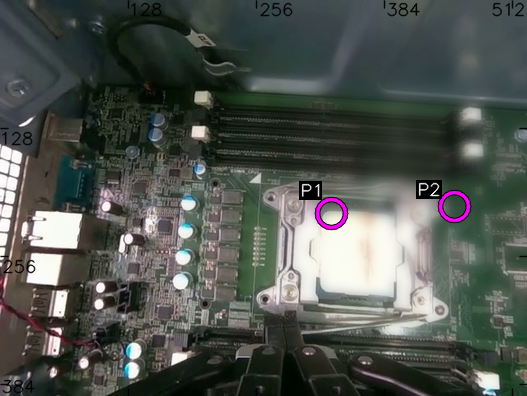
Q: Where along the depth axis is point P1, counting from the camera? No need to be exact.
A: 17 centimeters.
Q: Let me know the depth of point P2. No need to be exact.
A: 18 centimeters.
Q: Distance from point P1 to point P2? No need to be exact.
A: 7 centimeters.
